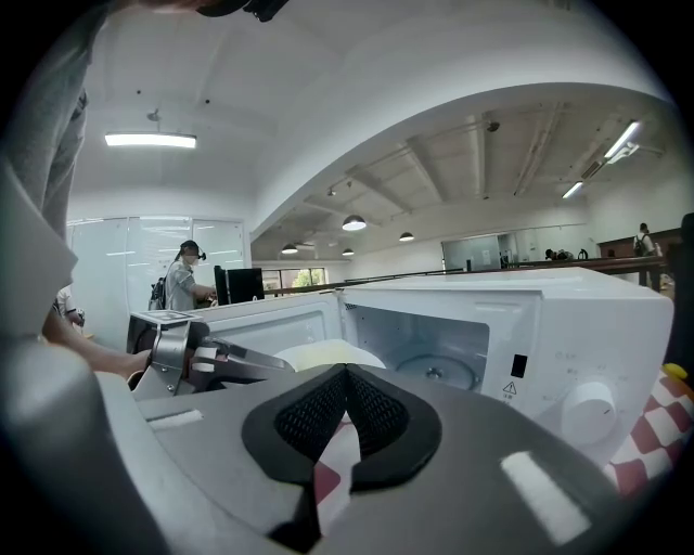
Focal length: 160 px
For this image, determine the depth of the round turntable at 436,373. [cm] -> 31.1cm
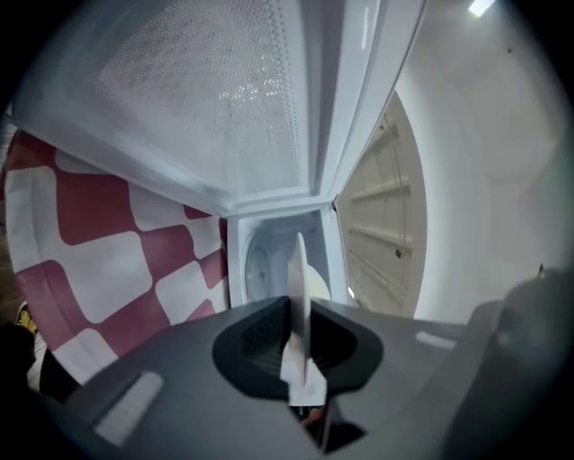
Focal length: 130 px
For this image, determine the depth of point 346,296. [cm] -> 23.2cm
